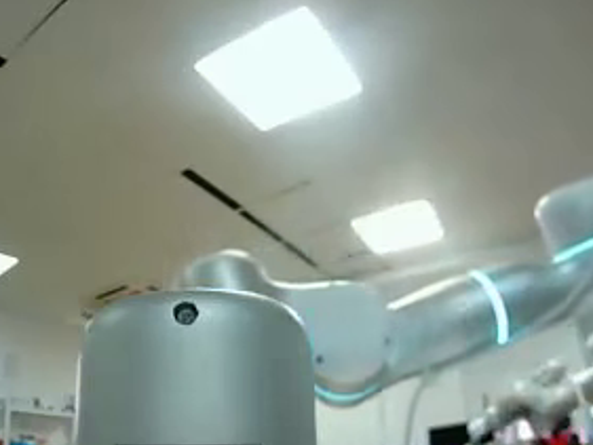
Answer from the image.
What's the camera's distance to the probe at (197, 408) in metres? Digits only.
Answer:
0.07
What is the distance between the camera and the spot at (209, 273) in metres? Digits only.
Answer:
0.42
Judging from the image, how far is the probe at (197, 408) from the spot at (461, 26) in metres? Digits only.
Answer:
2.28
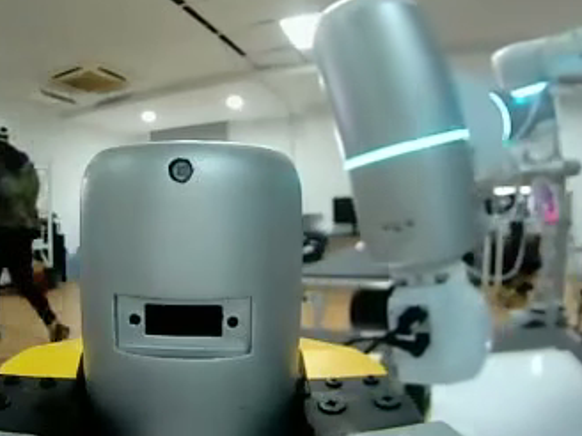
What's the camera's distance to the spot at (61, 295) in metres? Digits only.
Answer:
3.76
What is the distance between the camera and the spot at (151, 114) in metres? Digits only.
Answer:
4.98
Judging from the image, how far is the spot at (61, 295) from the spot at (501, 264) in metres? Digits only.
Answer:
5.19
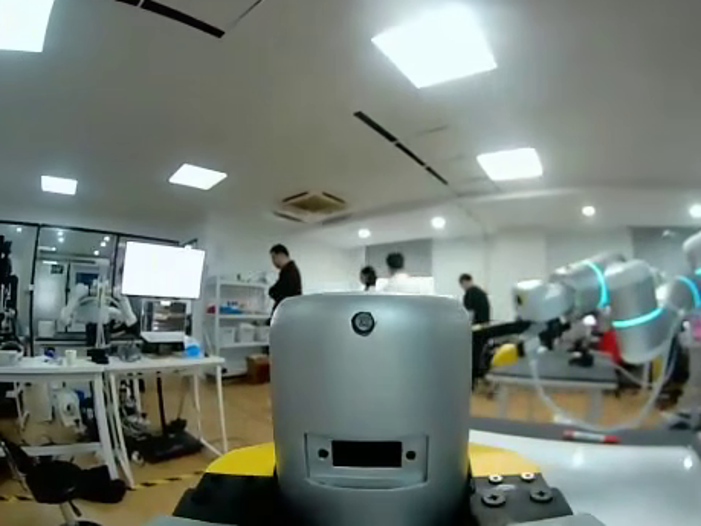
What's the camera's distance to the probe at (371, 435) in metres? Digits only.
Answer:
0.06
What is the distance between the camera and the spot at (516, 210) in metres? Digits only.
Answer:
4.10
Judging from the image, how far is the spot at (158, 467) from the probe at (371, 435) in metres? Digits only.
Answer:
2.35
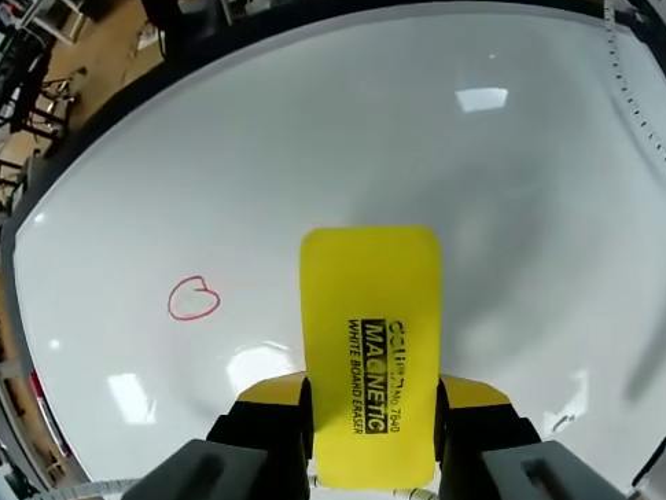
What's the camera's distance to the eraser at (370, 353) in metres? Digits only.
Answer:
0.09
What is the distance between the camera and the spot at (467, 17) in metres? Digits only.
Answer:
0.15
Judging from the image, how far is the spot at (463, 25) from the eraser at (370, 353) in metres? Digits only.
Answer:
0.22
